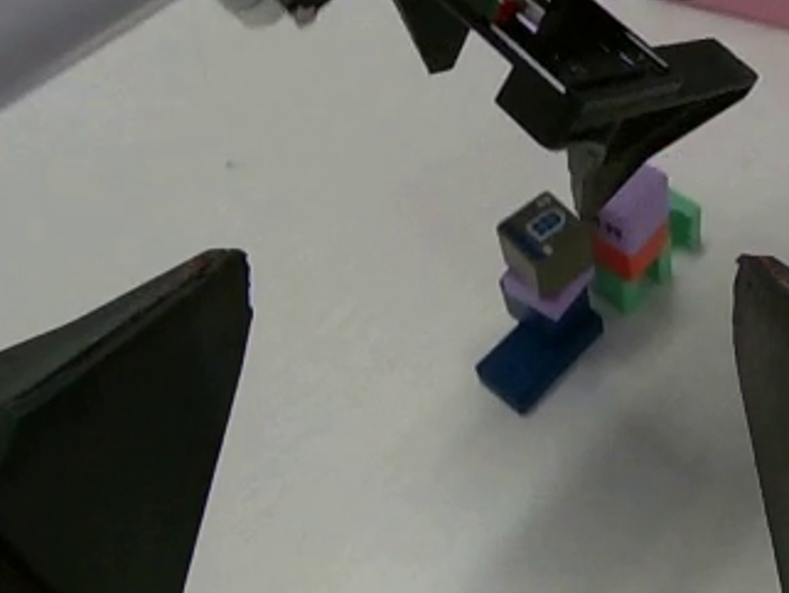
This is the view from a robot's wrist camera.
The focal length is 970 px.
1. To slide the green block near (623,294) to the horizontal centre of the photo, which way should it move, right or left?
left
2. Looking at this photo's reflection in a mirror, which side of the picture is the green block near (623,294) on, right or left?
left
3. Would the centre of the photo get closer to the blue block near (529,360) if the blue block near (529,360) were nudged slightly rightward?
no
